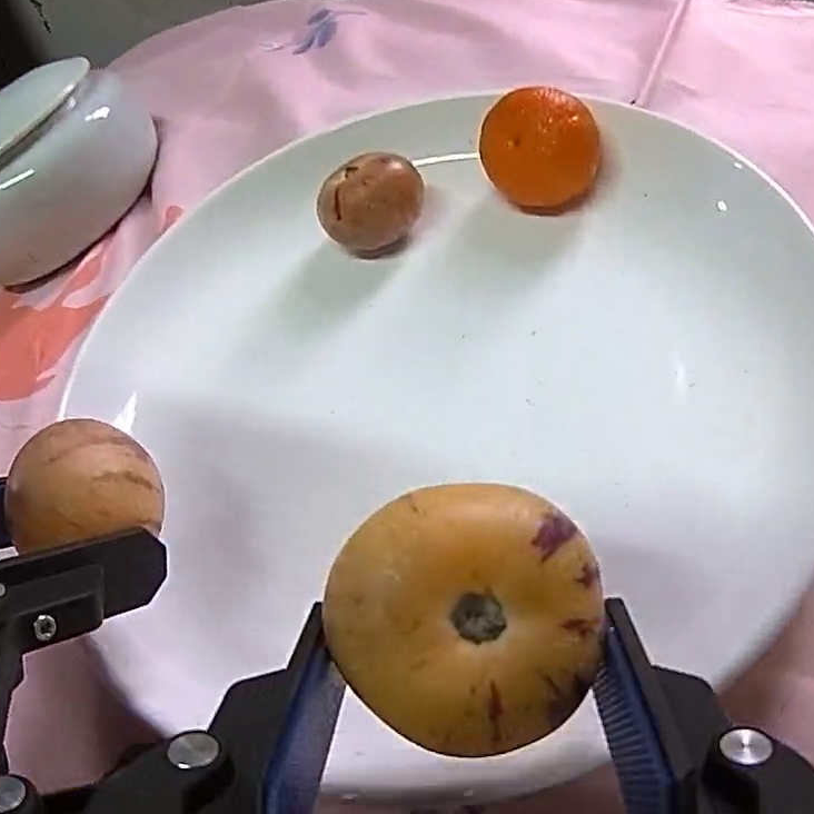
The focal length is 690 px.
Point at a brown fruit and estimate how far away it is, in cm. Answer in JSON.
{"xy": [466, 605], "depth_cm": 10.0}
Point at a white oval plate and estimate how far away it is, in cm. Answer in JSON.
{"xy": [651, 359], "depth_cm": 20.3}
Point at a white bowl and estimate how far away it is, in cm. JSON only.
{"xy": [51, 158], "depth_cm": 26.9}
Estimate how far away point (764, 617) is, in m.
0.131
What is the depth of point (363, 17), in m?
0.363
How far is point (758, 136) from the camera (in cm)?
24.2
